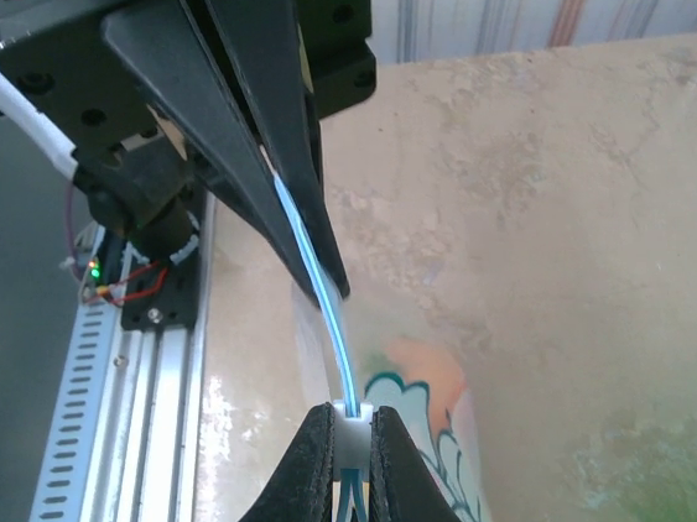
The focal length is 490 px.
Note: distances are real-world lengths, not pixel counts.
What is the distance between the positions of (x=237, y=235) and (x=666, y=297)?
0.417m

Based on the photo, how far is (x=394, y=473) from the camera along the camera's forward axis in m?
0.068

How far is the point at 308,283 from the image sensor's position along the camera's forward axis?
0.369 ft

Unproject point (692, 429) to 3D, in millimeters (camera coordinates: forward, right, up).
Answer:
(379, 271, -133)

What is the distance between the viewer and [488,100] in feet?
1.960

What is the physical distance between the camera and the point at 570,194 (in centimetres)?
51.2

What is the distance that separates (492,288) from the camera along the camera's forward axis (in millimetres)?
458

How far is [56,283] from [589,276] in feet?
1.727

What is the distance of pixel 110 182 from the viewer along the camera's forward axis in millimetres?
381

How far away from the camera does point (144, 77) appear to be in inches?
4.28

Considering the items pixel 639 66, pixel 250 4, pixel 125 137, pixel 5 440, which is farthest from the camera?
pixel 639 66

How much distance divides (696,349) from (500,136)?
292mm

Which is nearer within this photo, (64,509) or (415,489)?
(415,489)

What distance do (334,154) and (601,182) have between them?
0.956ft

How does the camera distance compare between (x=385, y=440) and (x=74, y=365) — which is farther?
(x=74, y=365)

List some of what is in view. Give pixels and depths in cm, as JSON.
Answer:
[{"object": "thin pale blue zipper strip", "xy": [324, 307], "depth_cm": 10.7}]

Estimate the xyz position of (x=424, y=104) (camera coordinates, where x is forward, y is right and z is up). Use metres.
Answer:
(0.602, 0.093, 0.193)

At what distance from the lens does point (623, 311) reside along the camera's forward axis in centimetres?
43.7
